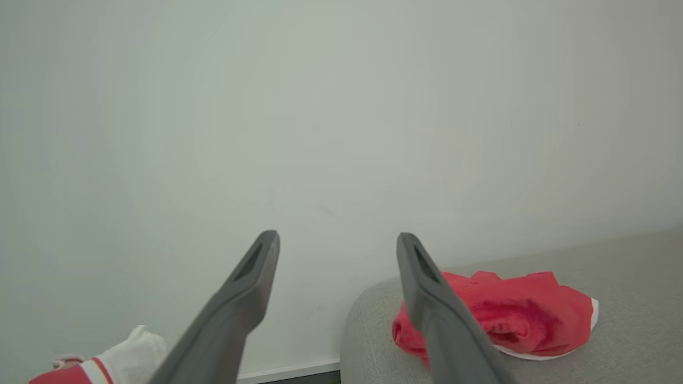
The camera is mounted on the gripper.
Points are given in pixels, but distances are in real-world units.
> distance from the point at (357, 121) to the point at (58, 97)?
Approximately 51.8 cm
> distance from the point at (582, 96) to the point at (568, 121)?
Approximately 5.1 cm
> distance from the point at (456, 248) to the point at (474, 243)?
Approximately 4.2 cm
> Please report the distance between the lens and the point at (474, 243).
Approximately 64.1 cm
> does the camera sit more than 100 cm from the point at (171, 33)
No
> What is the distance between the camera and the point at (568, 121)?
Approximately 59.2 cm
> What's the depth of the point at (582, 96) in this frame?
Approximately 58.3 cm
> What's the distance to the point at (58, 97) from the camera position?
Approximately 50.9 cm
